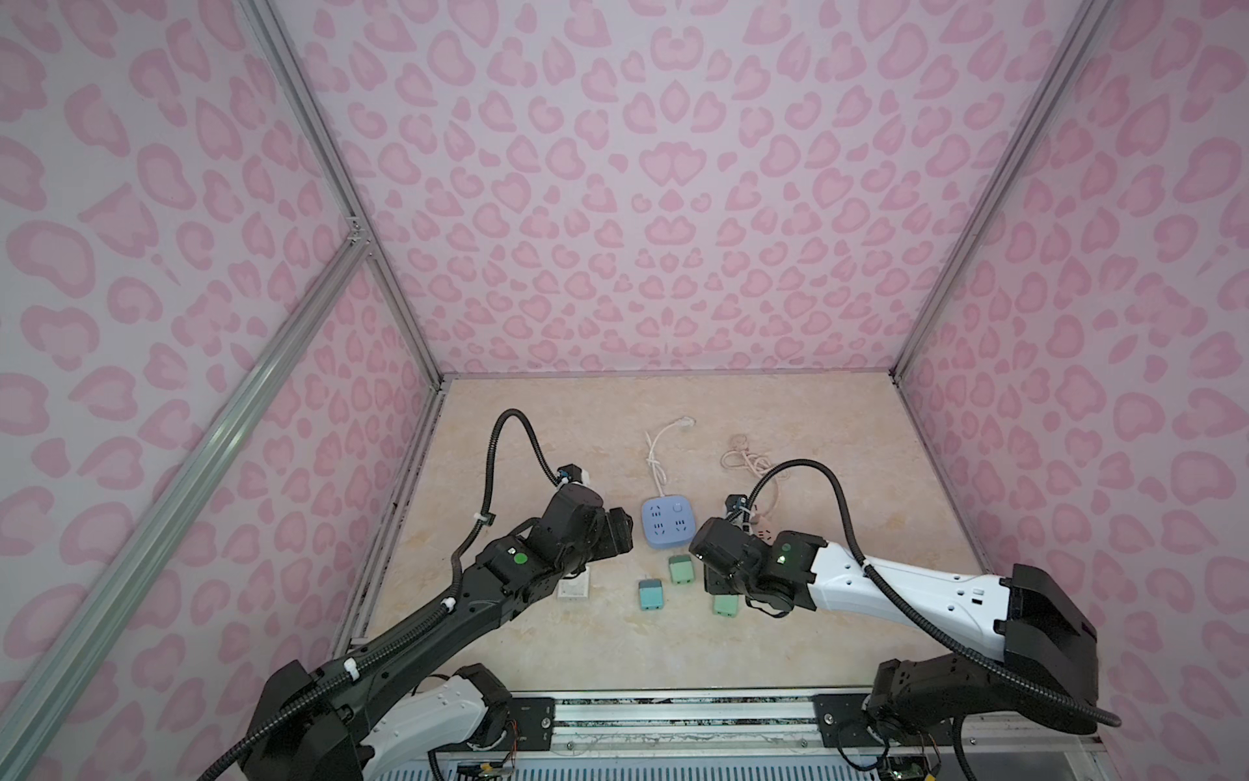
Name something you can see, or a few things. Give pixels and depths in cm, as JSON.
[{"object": "teal plug adapter", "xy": [652, 593], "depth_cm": 86.2}, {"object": "white power strip cable", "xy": [685, 422], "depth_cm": 111.2}, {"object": "aluminium frame diagonal bar", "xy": [148, 534], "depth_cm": 53.2}, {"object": "aluminium base rail", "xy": [726, 729], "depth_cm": 75.4}]
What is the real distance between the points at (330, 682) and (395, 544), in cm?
59.3
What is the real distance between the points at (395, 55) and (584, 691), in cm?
105.2
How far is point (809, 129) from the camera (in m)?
0.844
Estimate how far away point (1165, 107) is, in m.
0.640
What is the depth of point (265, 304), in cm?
74.0
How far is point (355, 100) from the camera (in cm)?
79.4
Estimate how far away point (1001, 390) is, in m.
0.940
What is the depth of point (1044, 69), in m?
0.768
